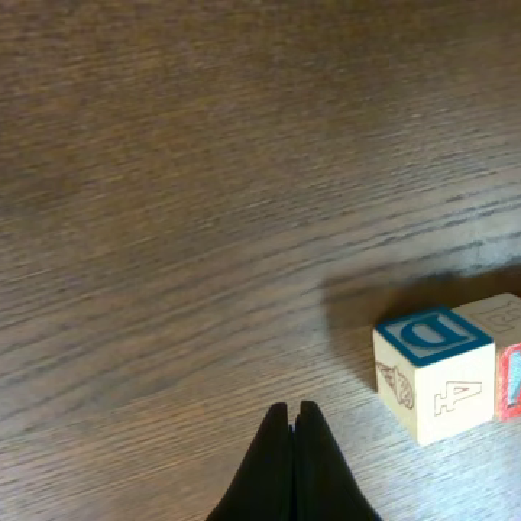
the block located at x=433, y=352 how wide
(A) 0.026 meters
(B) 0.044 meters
B
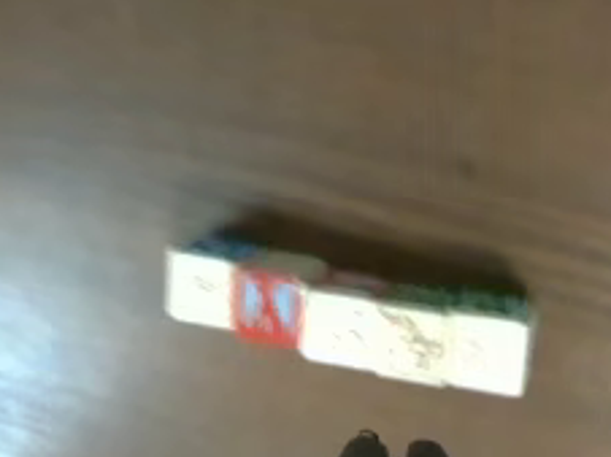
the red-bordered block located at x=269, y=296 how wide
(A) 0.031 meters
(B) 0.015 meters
A
